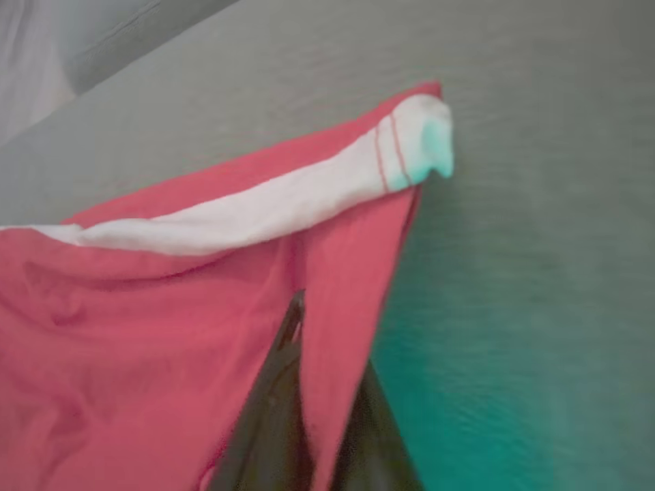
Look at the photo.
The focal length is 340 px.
**Does the surface at (645, 432) appear closer to the camera than the surface at (516, 85) in this picture? True or false?**
true

**Need depth of the surface at (411, 348) from the camera.**
approximately 11.5 cm

**What's the spatial distance between the surface at (63, 28) and the surface at (542, 470)?**
approximately 61.8 cm

**Depth estimate for the surface at (173, 52), please.**
approximately 23.0 cm

**does the camera sit more than 4 cm from the surface at (542, 470)
True or false?**
true

**Looking at this photo, what's the depth of the surface at (63, 28)?**
approximately 41.8 cm

**distance camera the surface at (226, 55)**
approximately 20.4 cm

